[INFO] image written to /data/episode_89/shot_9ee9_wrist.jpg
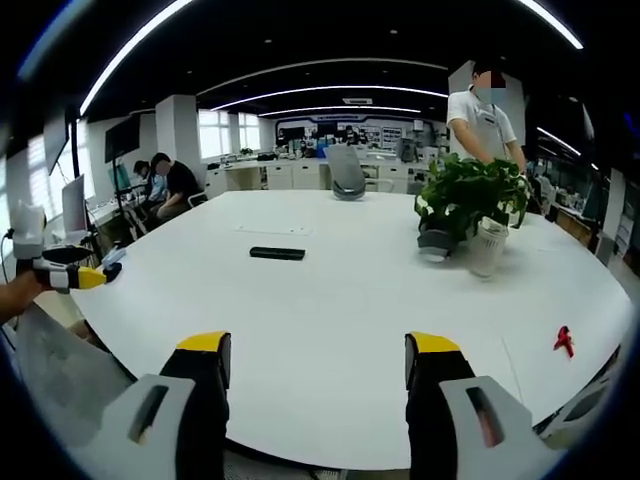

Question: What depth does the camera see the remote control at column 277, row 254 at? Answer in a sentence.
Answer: Along the camera's viewing axis, the remote control at column 277, row 254 is 541 millimeters out.

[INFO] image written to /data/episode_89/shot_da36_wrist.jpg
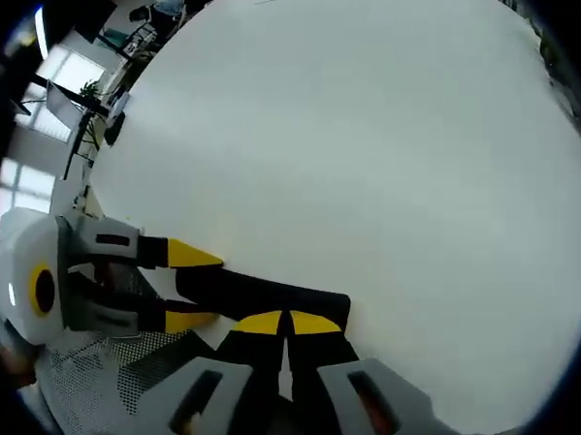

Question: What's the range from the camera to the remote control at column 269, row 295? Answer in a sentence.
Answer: As far as I can tell, the remote control at column 269, row 295 is 127 millimeters from the camera.

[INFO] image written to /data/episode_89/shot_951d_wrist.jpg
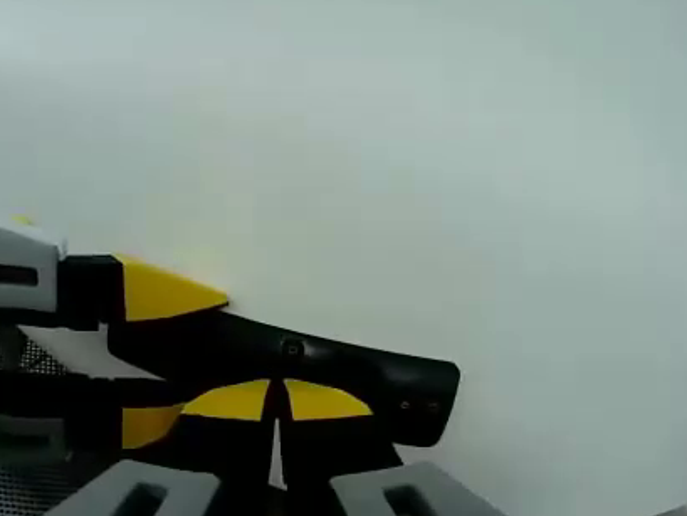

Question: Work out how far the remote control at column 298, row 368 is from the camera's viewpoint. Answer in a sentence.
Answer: Relative to the camera, the remote control at column 298, row 368 sits at a depth of 127 millimeters.

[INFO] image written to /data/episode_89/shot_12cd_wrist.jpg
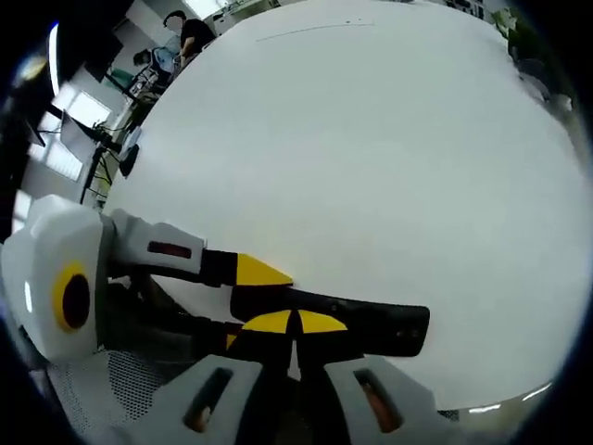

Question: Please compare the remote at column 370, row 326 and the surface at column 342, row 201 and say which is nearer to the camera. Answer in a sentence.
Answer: The remote at column 370, row 326 and the surface at column 342, row 201 differ in depth, and the closer of them is the remote at column 370, row 326.

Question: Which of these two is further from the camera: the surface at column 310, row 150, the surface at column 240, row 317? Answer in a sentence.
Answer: Given the surface at column 310, row 150 and the surface at column 240, row 317, the farther one from the lens is the surface at column 310, row 150.

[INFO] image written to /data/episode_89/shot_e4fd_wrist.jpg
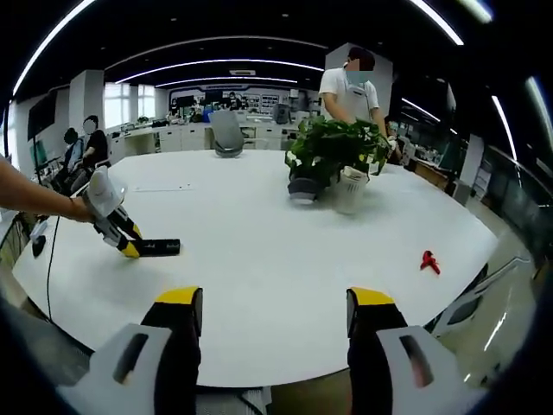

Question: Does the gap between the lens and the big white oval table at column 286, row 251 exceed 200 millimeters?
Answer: Yep.

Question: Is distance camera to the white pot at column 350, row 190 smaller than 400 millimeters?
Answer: Nope.

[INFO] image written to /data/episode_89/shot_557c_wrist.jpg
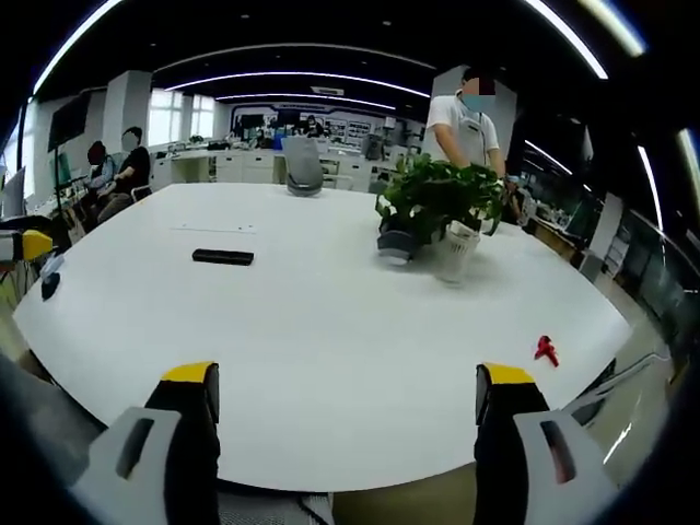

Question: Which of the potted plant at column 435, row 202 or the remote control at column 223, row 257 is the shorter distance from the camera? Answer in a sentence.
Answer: Of the remote control at column 223, row 257 and the potted plant at column 435, row 202, the one nearer the lens is the remote control.

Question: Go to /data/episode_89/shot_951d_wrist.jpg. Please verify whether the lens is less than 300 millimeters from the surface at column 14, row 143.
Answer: Yep.

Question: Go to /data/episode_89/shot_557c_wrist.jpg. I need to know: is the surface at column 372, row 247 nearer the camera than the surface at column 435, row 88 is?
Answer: Yep.

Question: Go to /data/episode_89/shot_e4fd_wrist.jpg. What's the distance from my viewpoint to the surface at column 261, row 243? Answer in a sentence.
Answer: As far as I can tell, the surface at column 261, row 243 is 392 millimeters from the camera.

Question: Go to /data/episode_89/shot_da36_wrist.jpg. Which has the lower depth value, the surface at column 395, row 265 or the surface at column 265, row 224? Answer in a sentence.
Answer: Of the two, the surface at column 395, row 265 and the surface at column 265, row 224, the one nearest the camera is the surface at column 395, row 265.

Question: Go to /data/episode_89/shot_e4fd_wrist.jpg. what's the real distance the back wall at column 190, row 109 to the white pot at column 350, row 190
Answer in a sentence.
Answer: In the real scene, the back wall at column 190, row 109 and the white pot at column 350, row 190 are separated by 4866 millimeters, point to point.

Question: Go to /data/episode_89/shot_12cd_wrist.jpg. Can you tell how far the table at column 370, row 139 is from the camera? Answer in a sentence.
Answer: The z-distance from the camera to the table at column 370, row 139 is 156 millimeters.

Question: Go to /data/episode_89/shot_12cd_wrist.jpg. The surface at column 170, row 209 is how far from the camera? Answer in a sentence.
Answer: As far as I can tell, the surface at column 170, row 209 is 230 millimeters from the camera.

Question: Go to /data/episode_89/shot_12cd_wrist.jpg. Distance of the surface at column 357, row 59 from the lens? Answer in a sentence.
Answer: The distance between the lens and the surface at column 357, row 59 is 192 millimeters.

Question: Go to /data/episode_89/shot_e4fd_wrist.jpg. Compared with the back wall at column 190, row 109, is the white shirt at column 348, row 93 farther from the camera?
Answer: Nope.

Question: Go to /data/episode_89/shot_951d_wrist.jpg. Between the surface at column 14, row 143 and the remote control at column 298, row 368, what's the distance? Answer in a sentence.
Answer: The estimated distance from the remote control at column 298, row 368 to the surface at column 14, row 143 is 228 millimeters.

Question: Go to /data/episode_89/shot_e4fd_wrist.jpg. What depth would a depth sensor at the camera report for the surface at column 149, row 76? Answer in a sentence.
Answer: The surface at column 149, row 76 appears at a camera distance of 3228 millimeters.

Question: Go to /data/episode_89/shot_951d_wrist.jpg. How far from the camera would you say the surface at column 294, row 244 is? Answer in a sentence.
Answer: The surface at column 294, row 244 appears at a camera distance of 142 millimeters.

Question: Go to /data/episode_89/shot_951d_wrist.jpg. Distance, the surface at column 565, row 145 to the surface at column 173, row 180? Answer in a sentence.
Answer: The straight-line distance between the surface at column 565, row 145 and the surface at column 173, row 180 is 182 millimeters.

